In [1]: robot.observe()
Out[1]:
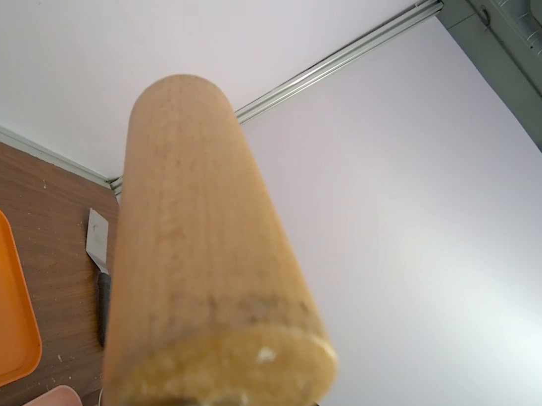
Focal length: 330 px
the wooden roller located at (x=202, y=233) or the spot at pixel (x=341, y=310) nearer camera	The wooden roller located at (x=202, y=233)
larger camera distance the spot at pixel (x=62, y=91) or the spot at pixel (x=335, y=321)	The spot at pixel (x=335, y=321)
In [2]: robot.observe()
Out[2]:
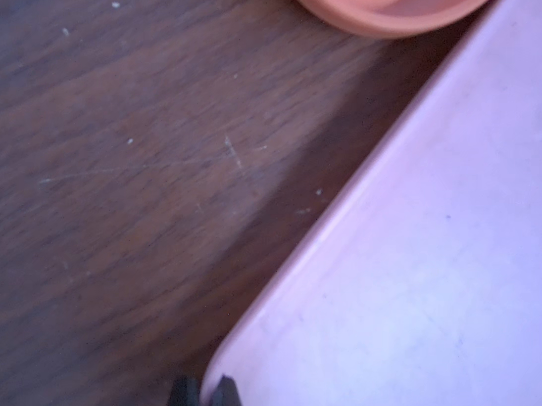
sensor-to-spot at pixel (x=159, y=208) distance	9 centimeters
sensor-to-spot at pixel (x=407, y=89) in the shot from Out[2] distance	10 centimeters
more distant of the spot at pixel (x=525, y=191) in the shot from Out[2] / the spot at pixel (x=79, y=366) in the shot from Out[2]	The spot at pixel (x=525, y=191) in the shot from Out[2]
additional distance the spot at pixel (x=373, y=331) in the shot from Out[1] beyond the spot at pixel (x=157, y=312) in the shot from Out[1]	72 centimeters
